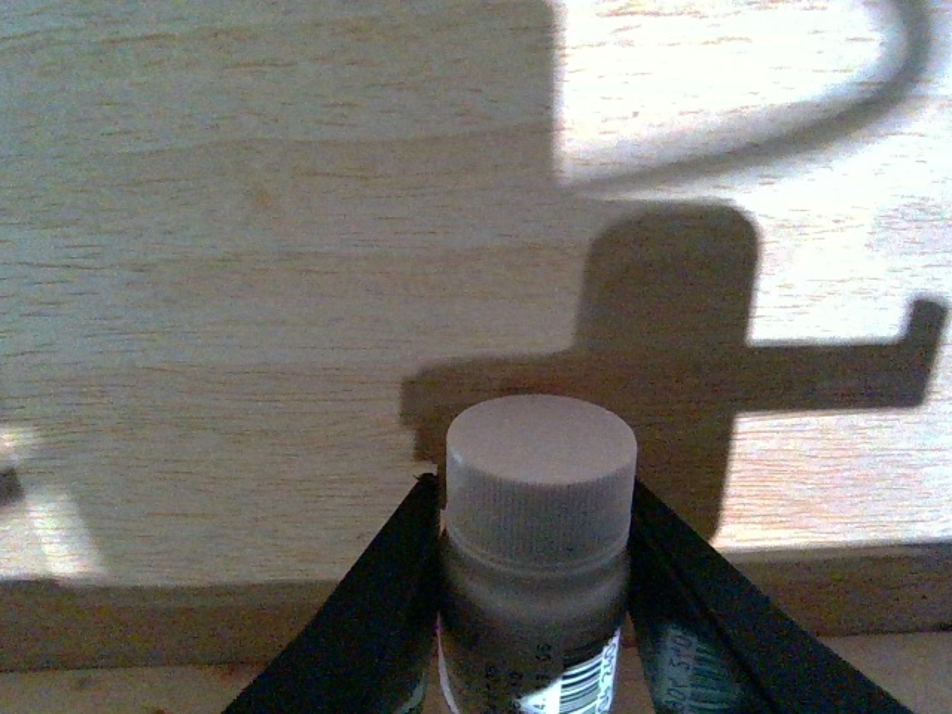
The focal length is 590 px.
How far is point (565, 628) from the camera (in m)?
0.080
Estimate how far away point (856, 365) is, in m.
0.094
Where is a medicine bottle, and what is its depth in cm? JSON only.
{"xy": [540, 464], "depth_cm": 7.8}
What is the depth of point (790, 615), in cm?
11.5
